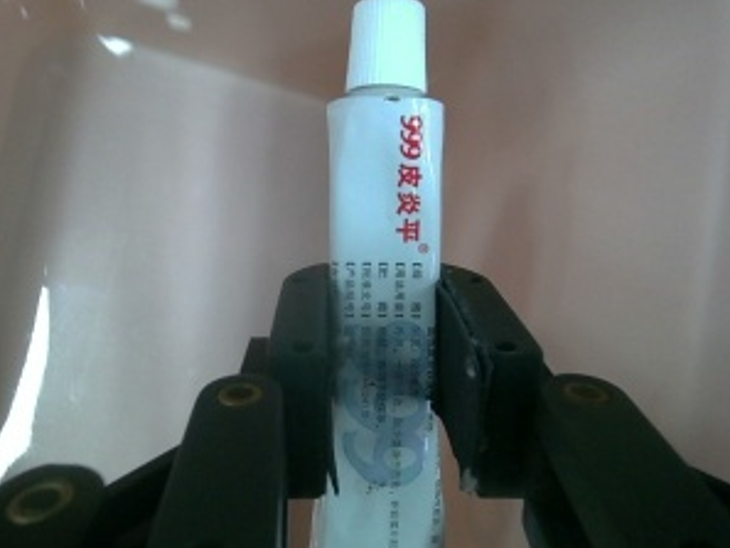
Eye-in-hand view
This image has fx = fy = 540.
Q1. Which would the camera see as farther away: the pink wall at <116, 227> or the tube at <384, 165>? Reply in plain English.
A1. The pink wall.

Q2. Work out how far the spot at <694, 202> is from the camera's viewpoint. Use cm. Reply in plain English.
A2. 9.8 cm or so.

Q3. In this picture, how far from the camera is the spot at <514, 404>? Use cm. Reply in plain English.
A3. I'd say 7.7 cm.

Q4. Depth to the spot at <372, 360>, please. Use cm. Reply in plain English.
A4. The depth is 9.6 cm.

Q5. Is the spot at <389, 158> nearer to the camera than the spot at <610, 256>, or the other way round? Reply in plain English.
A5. The spot at <389, 158>, by the look of it.

